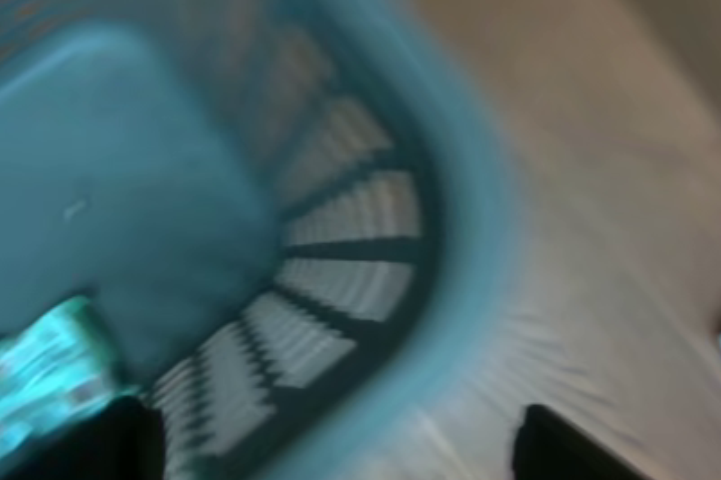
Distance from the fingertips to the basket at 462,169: 4.1 inches.
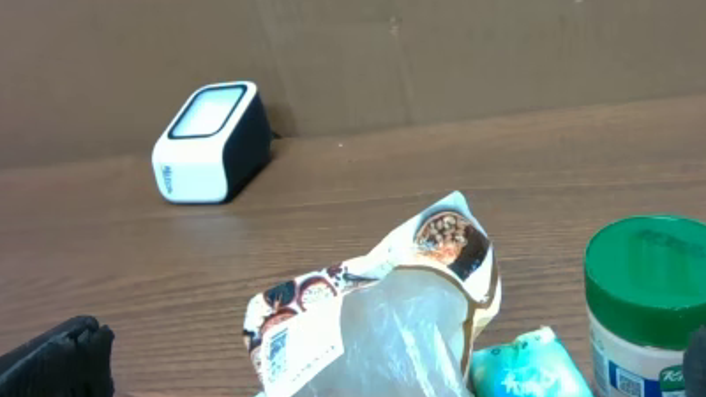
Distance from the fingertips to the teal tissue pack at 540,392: 7.8 inches.
